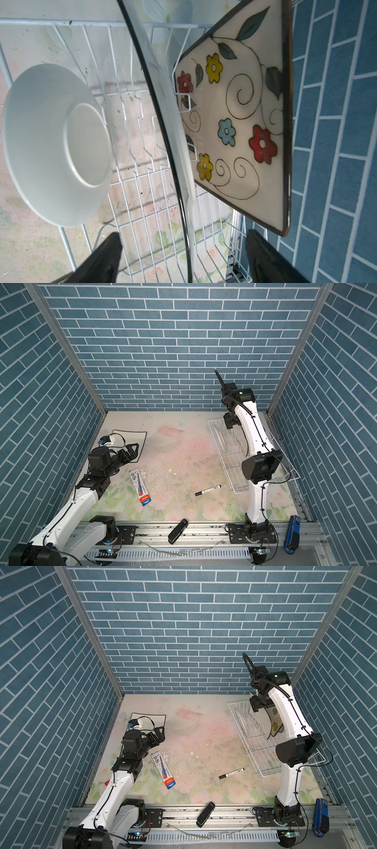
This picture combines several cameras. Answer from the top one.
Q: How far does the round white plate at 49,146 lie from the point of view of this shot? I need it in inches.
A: 5.5 inches
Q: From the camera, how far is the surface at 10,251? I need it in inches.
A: 9.7 inches
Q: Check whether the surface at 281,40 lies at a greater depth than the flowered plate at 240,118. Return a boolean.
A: false
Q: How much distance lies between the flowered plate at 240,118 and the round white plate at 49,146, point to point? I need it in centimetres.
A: 19.8 centimetres
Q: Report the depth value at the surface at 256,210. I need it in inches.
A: 7.4 inches
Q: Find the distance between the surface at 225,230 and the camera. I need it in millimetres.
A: 439 millimetres
